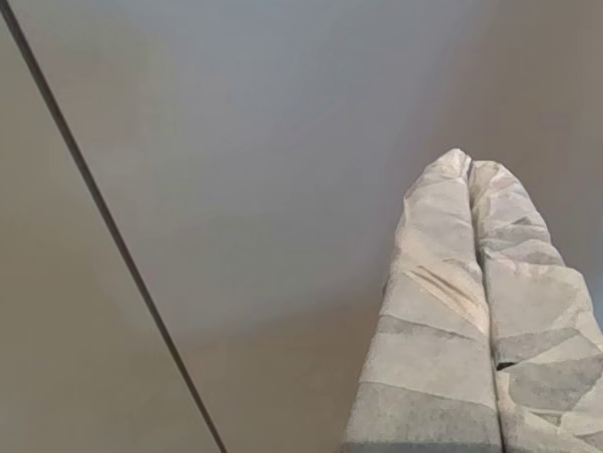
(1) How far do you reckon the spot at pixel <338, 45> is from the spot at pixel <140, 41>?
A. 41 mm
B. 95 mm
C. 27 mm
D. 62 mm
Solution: B
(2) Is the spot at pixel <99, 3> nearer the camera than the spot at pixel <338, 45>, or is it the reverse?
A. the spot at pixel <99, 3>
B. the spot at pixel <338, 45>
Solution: A
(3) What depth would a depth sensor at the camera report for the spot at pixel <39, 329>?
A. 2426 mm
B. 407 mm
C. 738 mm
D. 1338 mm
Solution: B
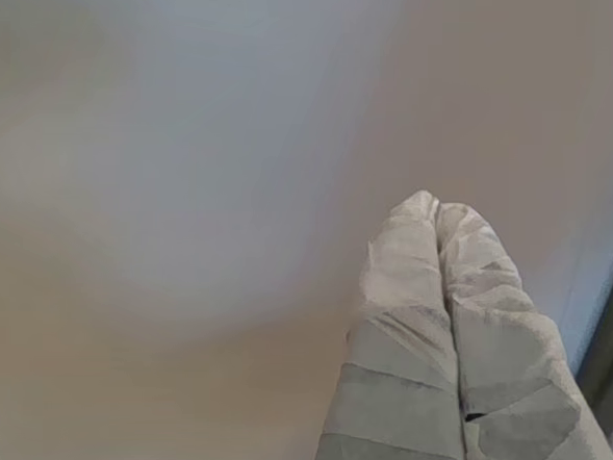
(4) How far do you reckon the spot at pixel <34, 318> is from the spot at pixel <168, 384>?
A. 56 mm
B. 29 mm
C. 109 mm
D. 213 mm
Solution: C
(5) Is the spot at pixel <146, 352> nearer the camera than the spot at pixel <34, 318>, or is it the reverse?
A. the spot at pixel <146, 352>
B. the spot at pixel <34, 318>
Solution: B
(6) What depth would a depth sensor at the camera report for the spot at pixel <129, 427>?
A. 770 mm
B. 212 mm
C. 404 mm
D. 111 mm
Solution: C
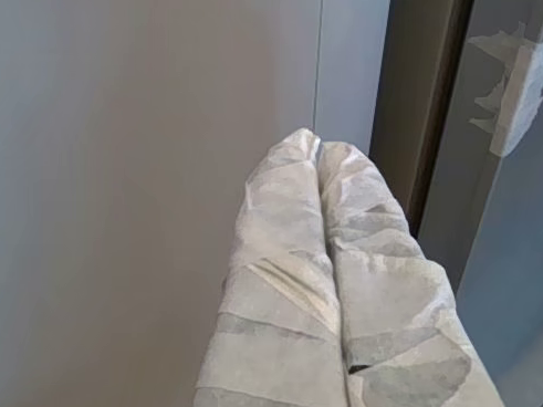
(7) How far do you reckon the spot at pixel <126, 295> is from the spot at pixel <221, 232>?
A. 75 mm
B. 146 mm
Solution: A
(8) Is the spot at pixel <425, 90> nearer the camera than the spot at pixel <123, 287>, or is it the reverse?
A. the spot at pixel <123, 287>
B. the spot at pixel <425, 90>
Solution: A
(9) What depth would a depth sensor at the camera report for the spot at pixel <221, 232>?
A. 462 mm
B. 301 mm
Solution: A
